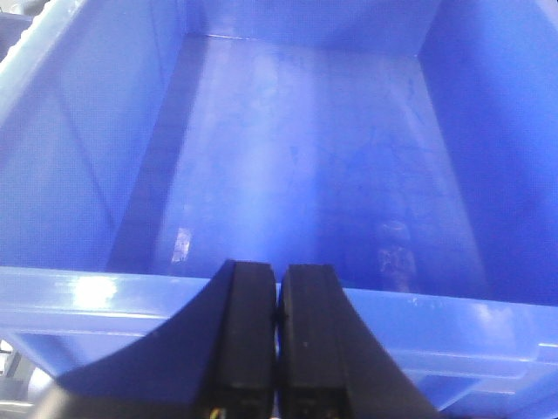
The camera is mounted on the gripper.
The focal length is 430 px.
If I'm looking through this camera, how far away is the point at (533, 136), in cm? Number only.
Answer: 32.2
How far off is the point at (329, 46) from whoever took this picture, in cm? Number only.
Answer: 56.3
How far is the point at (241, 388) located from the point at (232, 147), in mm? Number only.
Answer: 370
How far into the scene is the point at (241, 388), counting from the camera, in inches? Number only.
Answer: 2.9
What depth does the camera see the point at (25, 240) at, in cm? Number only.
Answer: 22.6
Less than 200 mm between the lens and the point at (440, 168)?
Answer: No
